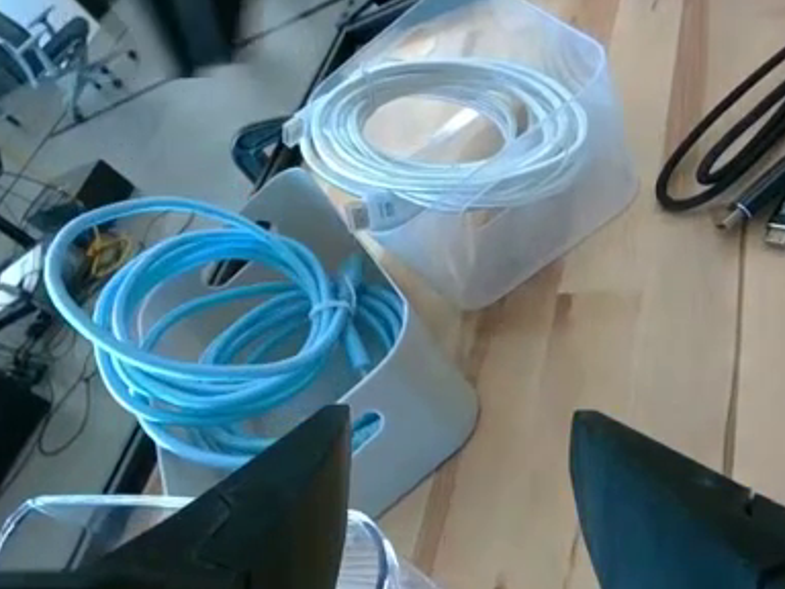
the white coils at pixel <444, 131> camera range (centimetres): 46.5
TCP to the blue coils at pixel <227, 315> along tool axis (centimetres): 28.9
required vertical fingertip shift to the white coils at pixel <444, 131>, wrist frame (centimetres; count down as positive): -2.2
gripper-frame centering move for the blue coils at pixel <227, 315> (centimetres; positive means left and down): (11.8, 8.1)
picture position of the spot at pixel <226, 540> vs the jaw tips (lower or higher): lower
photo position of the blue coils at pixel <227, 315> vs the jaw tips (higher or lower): higher
